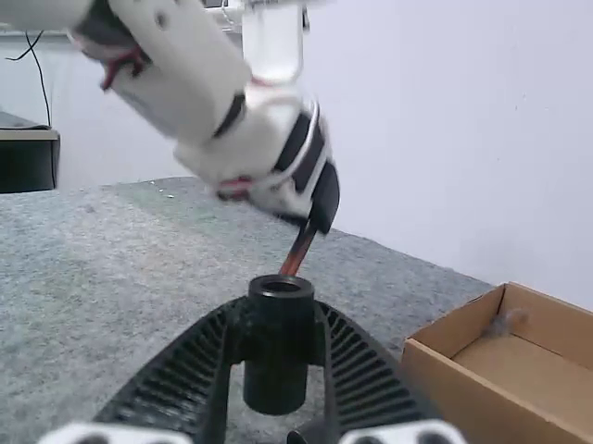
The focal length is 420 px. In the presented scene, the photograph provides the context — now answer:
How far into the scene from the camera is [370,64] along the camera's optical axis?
0.500 meters

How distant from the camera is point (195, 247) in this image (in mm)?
454

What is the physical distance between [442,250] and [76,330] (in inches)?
14.70

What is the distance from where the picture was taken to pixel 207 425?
0.077 metres

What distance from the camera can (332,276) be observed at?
418mm

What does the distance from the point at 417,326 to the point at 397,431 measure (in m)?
0.284

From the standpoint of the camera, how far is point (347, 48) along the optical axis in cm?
51.5

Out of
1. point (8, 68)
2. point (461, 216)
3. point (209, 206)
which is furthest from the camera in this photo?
point (8, 68)

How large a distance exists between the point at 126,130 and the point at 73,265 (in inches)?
21.99

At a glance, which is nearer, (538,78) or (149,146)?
(538,78)

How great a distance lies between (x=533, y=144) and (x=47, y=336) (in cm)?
43.8

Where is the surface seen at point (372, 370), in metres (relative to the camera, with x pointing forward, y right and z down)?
(0.092, 0.015, 0.033)

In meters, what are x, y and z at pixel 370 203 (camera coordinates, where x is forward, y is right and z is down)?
(0.530, 0.082, -0.024)

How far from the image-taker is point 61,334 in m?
0.275

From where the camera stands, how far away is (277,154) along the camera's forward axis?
0.662ft

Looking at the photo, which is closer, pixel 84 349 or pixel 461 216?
pixel 84 349

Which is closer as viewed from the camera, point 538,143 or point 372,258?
point 538,143

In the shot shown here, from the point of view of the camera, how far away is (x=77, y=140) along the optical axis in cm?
100.2

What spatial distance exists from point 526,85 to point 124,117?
2.440ft

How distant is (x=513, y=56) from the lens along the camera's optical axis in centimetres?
40.6

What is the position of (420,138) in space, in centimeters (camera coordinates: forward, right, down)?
(47.7, 13.0, -9.6)

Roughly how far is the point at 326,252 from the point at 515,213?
0.202 metres

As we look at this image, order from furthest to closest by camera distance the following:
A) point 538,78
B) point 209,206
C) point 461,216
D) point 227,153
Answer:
1. point 209,206
2. point 461,216
3. point 538,78
4. point 227,153
